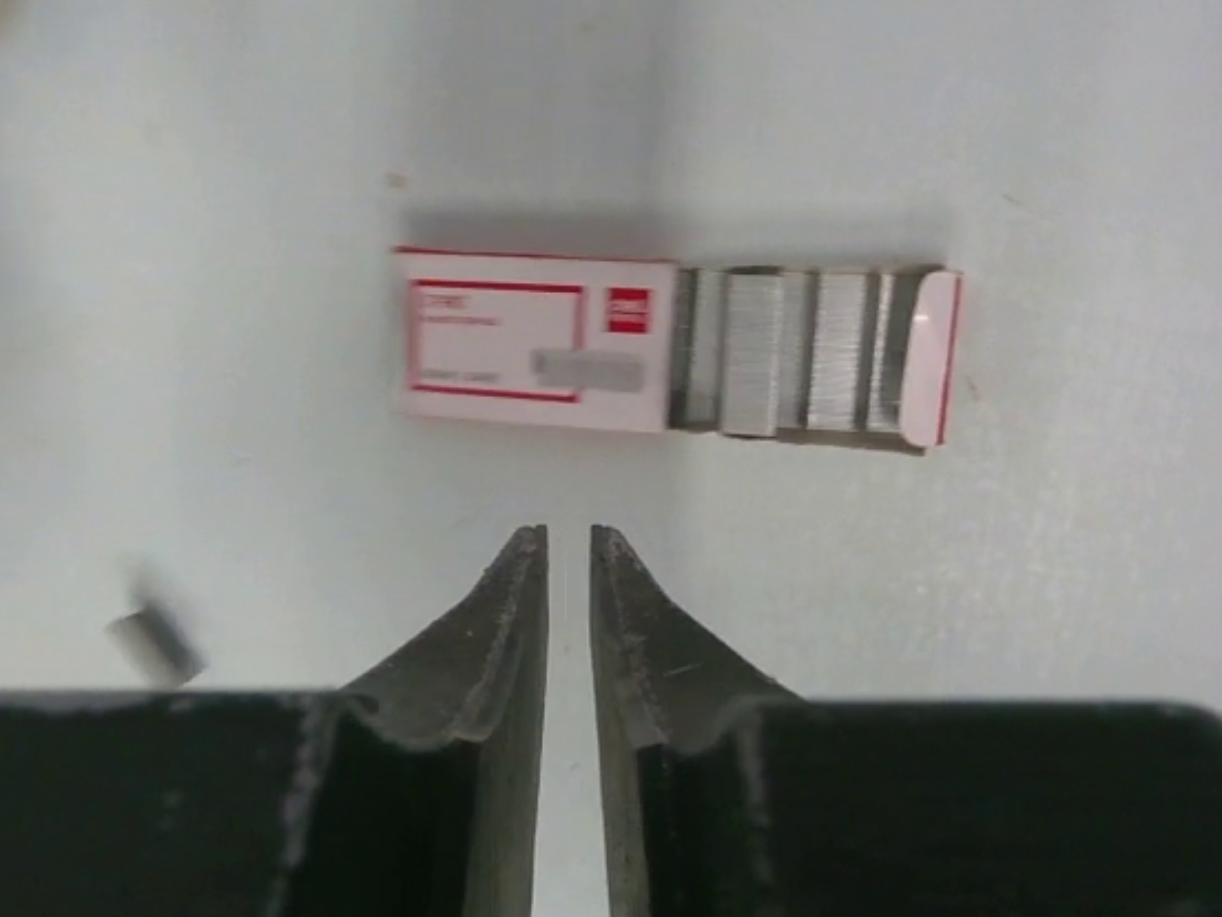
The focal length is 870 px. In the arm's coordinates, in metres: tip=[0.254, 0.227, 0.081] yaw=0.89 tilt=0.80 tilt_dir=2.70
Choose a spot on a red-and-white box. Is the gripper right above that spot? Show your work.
Red-and-white box: pixel (539, 339)
Spot straight below the gripper: (636, 487)
Offset right in the picture ≈ -0.020 m
Offset up in the picture ≈ 0.036 m
Picture right, in the arm's axes = (cos(yaw), sin(yaw)) = (cos(0.89), sin(0.89)) = (0.629, 0.777)
Picture up, in the arm's axes = (-sin(yaw), cos(yaw)) = (-0.777, 0.629)
Move = offset right × picture right + offset up × picture up = -0.020 × (0.629, 0.777) + 0.036 × (-0.777, 0.629) = (-0.041, 0.007) m
Goal = tip + move = (0.254, 0.227) + (-0.041, 0.007) = (0.213, 0.234) m
Length of the move = √((-0.041)² + 0.007²) = 0.042 m
Lined up (within 0.02 m)? 0.042 ≥ 0.02, so no
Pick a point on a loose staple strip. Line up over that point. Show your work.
Loose staple strip: pixel (156, 641)
Spot straight below the gripper: (636, 487)
Offset right in the picture ≈ -0.141 m
Offset up in the picture ≈ -0.048 m
Picture right, in the arm's axes = (cos(yaw), sin(yaw)) = (cos(0.89), sin(0.89)) = (0.629, 0.777)
Picture up, in the arm's axes = (-sin(yaw), cos(yaw)) = (-0.777, 0.629)
Move = offset right × picture right + offset up × picture up = -0.141 × (0.629, 0.777) + (-0.048) × (-0.777, 0.629) = (-0.051, -0.140) m
Goal = tip + move = (0.254, 0.227) + (-0.051, -0.140) = (0.203, 0.087) m
Length of the move = √((-0.051)² + (-0.140)²) = 0.149 m
Lined up to begin with (within 0.02 m)? 0.149 ≥ 0.02, so no
